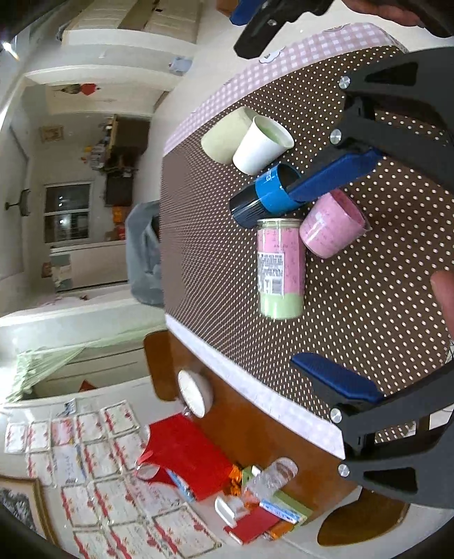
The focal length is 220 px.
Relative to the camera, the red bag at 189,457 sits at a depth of 60 centimeters.
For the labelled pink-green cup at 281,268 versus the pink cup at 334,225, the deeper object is the labelled pink-green cup.
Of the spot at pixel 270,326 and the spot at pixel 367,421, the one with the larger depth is the spot at pixel 270,326.
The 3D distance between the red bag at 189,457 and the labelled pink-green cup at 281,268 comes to 81 centimeters.
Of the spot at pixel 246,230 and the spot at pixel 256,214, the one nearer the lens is the spot at pixel 256,214.
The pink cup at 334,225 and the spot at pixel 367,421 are 20 centimeters apart.
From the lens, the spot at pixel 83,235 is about 389 centimeters away.
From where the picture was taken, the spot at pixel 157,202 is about 93 centimeters away.
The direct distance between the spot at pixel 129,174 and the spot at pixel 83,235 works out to 169 centimeters.
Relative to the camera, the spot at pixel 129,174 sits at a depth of 386 centimeters.
